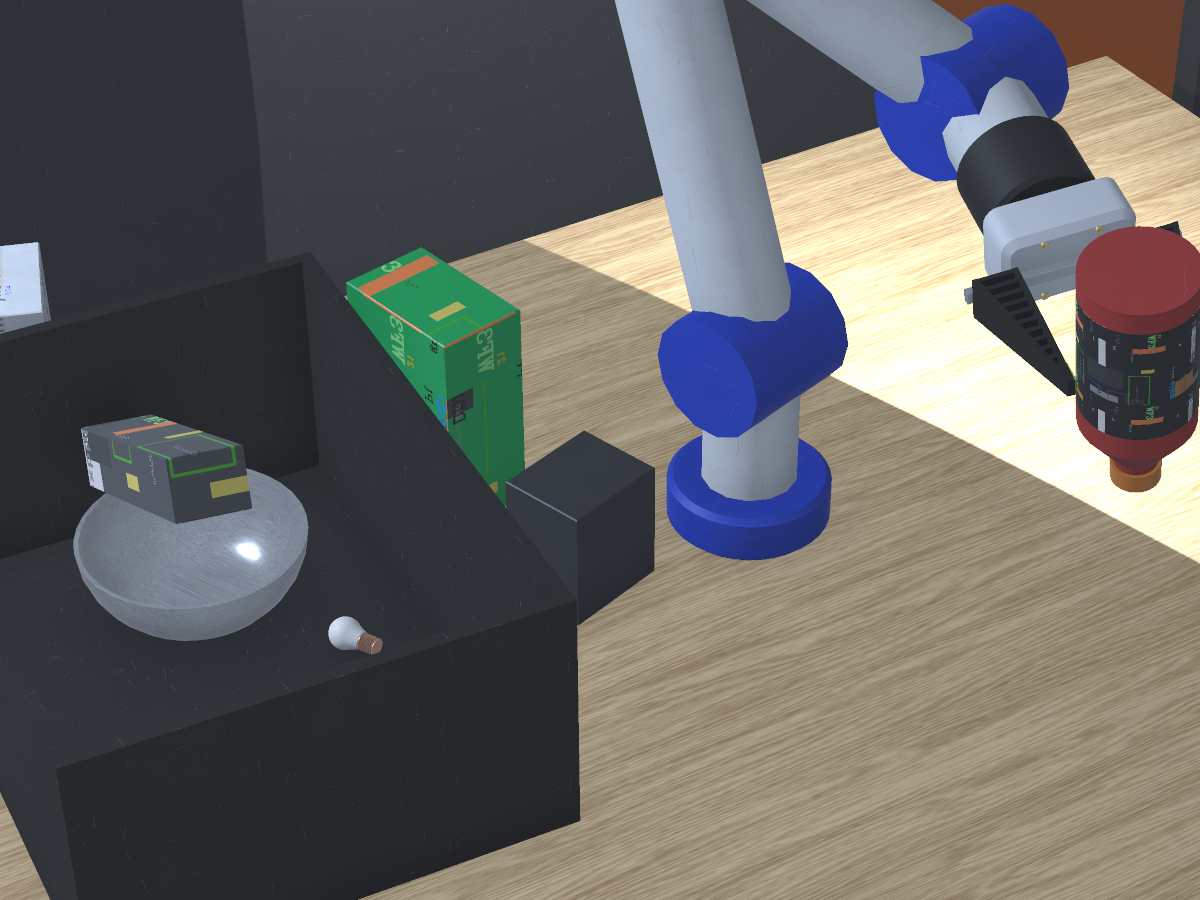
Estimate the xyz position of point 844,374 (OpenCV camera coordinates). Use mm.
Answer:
(176, -54, 2017)

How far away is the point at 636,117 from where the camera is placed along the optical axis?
250.8cm

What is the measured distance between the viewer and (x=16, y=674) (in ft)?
4.942

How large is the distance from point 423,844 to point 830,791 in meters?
0.250

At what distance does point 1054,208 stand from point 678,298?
0.503m

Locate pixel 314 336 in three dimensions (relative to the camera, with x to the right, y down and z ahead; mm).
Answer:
(-189, -75, 1852)

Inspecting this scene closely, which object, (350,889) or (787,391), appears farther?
(787,391)

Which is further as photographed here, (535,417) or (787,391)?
(535,417)

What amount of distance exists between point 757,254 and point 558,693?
13.11 inches

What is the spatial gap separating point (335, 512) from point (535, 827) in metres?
0.337

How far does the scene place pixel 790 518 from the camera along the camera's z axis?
1.832 meters

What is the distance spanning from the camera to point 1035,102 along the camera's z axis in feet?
5.622

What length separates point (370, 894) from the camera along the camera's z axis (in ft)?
5.272

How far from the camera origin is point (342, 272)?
243.0 centimetres

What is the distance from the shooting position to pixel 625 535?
1.794 metres

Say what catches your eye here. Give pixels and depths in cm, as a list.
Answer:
- bulb (353, 636): 176.0 cm

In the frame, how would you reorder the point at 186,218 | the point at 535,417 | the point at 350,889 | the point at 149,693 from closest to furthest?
the point at 350,889 → the point at 149,693 → the point at 535,417 → the point at 186,218

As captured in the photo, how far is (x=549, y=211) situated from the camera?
251.4 cm
